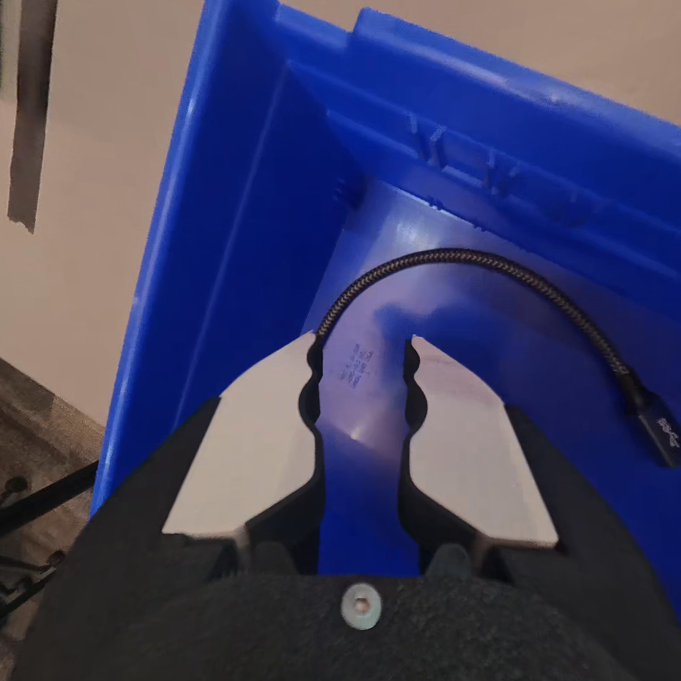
By my estimate, the spot at pixel (625, 381) is 5.6 inches from the camera.
Relative to the blue bin @ (242, 229), the spot at pixel (239, 318) is further back by 0.9 inches.
Seen from the camera, the spot at pixel (276, 230) lies at a depth of 5.5 inches.
The distance between the lens and the spot at pixel (481, 551) is 2.3 inches.
Of the spot at pixel (338, 364) and the spot at pixel (266, 251), the one sitting further away is the spot at pixel (338, 364).
Measured from the camera, the spot at pixel (572, 150) is 2.9 inches away.
The direct distance between the spot at pixel (572, 150) and the blue bin @ (242, 229) works out to 3.8 inches.
